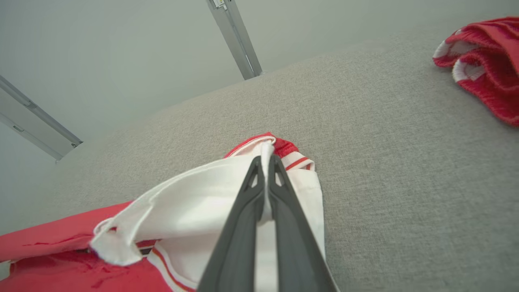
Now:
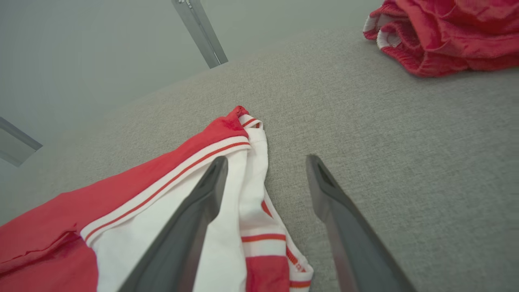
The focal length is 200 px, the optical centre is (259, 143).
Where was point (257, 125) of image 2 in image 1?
[308, 167]
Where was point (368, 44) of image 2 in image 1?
[437, 71]
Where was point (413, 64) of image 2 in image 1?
[502, 108]
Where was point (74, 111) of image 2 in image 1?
[109, 109]
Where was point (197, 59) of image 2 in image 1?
[229, 64]
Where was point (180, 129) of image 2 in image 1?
[218, 153]
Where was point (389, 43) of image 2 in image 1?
[467, 75]
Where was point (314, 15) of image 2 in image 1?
[357, 22]
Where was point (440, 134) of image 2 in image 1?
out of view
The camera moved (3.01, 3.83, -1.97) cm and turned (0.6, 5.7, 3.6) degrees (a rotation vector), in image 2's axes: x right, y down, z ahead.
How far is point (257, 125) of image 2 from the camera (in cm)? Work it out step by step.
Same point in image 1: (308, 167)
Lens distortion: small
Corrected for the turn = (308, 167) rotated by (-0.6, -5.7, -3.6) degrees = (289, 166)
Shift in y = 166 - 125 = 41 px
Pixels from centre = 166 - 143 = 23 px
Depth = (focal length × move down - pixels from centre × move ahead) / shift = (200 × 3.83 - 23 × (-1.97)) / 41 = (766 - (-45.31)) / 41 = 811.31 / 41 = 19.8 cm
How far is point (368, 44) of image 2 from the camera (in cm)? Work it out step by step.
Same point in image 1: (437, 71)
Lens distortion: too large to triangulate
Depth ≈ 25.1 cm
